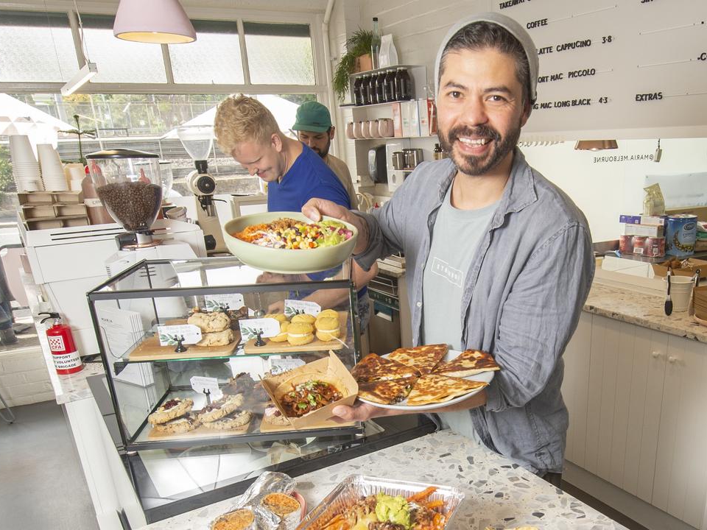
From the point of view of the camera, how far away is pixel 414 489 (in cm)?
110

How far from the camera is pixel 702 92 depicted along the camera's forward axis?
246 centimetres

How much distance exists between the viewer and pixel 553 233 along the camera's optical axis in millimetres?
1196

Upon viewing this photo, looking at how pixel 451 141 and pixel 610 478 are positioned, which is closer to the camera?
pixel 451 141

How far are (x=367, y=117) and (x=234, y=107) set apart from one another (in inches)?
133

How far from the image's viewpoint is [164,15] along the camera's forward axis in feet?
7.91

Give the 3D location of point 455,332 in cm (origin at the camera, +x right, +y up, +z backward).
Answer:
(30, -19, -141)

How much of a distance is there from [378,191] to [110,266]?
154 inches

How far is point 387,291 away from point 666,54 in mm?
2532

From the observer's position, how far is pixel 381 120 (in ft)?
16.1

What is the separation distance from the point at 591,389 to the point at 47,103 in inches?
207

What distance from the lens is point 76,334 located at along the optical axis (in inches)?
87.6

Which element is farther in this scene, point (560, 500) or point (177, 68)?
point (177, 68)

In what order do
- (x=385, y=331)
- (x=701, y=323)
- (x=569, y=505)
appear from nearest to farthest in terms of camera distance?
1. (x=569, y=505)
2. (x=701, y=323)
3. (x=385, y=331)

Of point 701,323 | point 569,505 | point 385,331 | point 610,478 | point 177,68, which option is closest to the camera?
point 569,505

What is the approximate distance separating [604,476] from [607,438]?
0.23 meters

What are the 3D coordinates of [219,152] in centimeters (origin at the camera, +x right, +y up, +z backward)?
(-152, 129, -586)

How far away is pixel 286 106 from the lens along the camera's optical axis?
19.2 ft

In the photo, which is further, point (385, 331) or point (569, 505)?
point (385, 331)

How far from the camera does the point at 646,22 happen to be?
265 cm

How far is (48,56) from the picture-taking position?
16.0ft

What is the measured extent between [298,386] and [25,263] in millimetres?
3944

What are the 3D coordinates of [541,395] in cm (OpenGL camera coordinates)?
(53, -37, -136)
